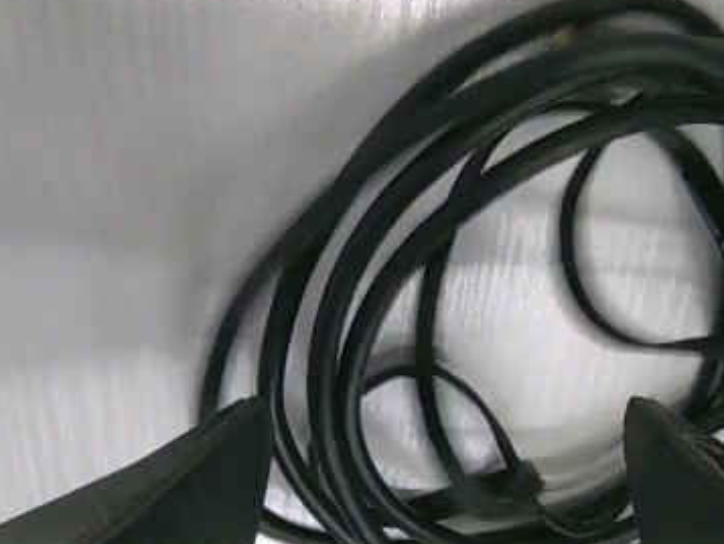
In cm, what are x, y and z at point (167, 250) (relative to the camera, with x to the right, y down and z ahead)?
(-3.8, -0.4, 16.4)

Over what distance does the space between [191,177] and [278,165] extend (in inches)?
0.66

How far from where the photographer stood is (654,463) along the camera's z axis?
125 mm

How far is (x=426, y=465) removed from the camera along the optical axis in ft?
0.644

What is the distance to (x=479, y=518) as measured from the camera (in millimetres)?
194

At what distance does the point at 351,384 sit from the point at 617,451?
8.6cm

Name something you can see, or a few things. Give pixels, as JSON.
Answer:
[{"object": "black cables", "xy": [408, 291]}]

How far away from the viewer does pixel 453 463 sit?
0.617 feet

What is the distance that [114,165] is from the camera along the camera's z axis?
15.5cm

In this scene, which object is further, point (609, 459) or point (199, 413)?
point (609, 459)

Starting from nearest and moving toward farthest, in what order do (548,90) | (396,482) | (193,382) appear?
(548,90) → (193,382) → (396,482)

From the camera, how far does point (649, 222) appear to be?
18.2 centimetres

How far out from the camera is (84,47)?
0.147 m

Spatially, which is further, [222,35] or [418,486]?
[418,486]

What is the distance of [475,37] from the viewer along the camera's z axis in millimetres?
158

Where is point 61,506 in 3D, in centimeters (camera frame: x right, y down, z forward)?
(-3.5, 2.8, 9.6)

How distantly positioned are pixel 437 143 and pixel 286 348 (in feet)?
0.174

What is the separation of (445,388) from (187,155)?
79mm
